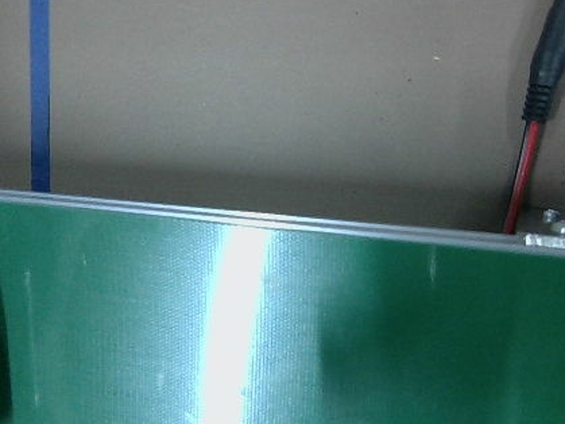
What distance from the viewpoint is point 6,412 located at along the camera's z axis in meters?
0.215

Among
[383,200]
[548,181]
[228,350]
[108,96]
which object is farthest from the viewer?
[108,96]

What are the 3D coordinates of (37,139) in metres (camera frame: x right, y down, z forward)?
(-0.107, -0.031, 0.279)

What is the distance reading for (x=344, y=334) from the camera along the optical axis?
0.172m

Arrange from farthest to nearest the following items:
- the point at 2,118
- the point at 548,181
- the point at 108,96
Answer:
1. the point at 2,118
2. the point at 108,96
3. the point at 548,181

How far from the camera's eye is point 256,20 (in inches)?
9.47

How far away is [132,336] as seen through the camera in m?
0.197

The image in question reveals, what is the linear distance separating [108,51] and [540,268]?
19.3 cm

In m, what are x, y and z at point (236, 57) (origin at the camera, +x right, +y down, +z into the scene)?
(-0.017, -0.059, 0.245)

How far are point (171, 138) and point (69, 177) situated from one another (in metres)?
0.053

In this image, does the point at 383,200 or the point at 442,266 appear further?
the point at 383,200

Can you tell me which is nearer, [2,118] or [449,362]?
[449,362]

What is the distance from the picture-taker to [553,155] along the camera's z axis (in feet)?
0.678

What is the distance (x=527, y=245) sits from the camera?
0.151 m

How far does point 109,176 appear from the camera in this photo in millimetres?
269

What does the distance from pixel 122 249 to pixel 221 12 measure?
0.105 metres

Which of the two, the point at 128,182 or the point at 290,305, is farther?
the point at 128,182

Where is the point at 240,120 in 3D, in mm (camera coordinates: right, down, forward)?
(-16, -35, 246)

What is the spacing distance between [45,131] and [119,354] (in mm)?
123

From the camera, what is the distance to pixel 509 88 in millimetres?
211

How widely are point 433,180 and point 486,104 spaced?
0.031 m

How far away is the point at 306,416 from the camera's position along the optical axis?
0.178 m

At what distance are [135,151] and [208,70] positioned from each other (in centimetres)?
4.6
